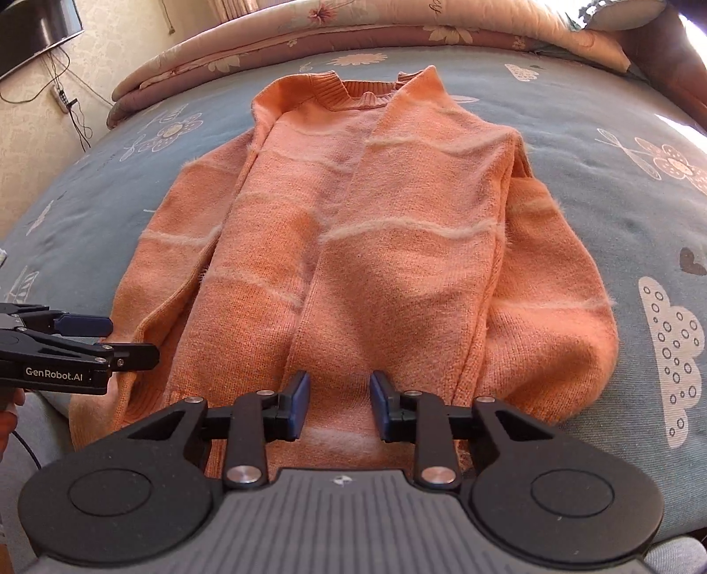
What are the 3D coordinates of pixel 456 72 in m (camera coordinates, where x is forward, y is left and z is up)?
(0.493, -0.219, 0.448)

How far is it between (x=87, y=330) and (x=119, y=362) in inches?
3.13

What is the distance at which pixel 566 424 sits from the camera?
0.146m

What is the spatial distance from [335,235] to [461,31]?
2.955 ft

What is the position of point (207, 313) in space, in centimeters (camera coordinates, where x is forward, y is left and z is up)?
(18.4, 8.0, -0.6)

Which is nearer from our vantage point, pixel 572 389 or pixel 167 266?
pixel 572 389

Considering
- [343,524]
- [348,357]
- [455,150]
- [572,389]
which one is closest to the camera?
[343,524]

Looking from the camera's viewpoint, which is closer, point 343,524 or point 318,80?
point 343,524

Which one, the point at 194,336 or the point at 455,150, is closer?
the point at 194,336

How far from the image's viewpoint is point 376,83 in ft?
1.464

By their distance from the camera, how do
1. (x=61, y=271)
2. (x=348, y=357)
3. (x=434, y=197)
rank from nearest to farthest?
(x=348, y=357) < (x=434, y=197) < (x=61, y=271)

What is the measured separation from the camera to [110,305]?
11.17 inches

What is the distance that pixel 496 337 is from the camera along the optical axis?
14.4cm

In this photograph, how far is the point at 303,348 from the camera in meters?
0.180

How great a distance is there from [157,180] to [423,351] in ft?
1.577

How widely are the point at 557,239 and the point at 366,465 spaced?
0.193 m

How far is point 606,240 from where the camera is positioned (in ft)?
0.683

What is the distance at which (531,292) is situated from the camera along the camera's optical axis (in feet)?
0.584

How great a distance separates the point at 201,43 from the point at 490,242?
47.97 inches

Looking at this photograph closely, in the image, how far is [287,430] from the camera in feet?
0.300

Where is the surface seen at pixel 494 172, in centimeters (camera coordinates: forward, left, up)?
(21.7, -11.5, 10.0)

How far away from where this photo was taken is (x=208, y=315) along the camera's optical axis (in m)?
0.184

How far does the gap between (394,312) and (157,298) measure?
209 millimetres
